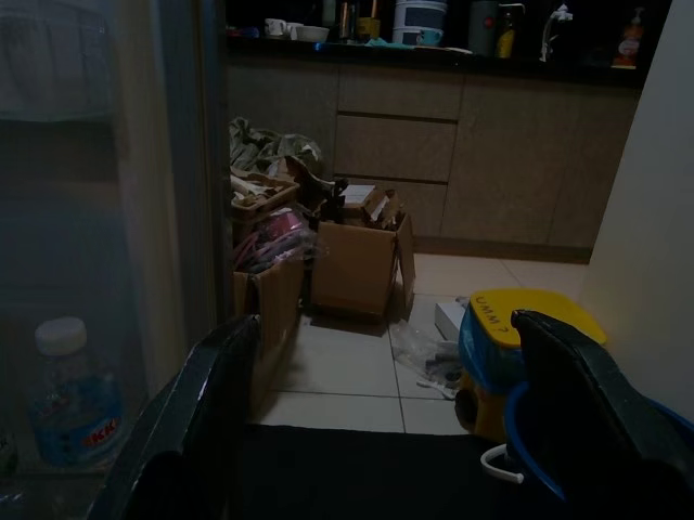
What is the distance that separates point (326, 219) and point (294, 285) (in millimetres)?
239

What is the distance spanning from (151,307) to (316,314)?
86.9 cm

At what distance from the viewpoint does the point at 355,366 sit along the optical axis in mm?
1010

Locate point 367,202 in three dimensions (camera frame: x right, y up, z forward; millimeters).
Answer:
(55, 149, 1133)

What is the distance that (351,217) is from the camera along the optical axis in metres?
1.123

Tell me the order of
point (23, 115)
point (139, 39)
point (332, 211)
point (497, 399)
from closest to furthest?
point (23, 115)
point (139, 39)
point (497, 399)
point (332, 211)

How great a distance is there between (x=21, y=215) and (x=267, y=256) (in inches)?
23.14

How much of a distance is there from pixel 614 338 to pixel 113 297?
0.791 m

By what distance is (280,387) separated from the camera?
37.30 inches

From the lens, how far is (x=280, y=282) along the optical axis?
34.37 inches

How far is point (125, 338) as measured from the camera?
325 millimetres

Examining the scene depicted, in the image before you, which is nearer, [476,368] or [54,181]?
[54,181]

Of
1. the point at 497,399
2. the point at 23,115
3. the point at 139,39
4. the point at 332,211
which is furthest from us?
the point at 332,211

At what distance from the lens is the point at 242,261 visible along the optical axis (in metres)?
0.870

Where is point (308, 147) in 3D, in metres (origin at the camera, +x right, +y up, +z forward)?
(-0.111, 0.338, 1.324)

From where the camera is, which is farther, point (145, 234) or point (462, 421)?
point (462, 421)

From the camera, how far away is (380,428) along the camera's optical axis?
86.8 centimetres

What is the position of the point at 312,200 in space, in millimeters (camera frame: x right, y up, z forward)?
(-90, 163, 1218)

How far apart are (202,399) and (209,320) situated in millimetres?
303

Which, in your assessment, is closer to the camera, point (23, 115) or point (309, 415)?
point (23, 115)

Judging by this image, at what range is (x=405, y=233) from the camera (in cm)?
119.1

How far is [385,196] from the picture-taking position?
1.216m

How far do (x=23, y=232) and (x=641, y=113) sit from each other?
905 millimetres
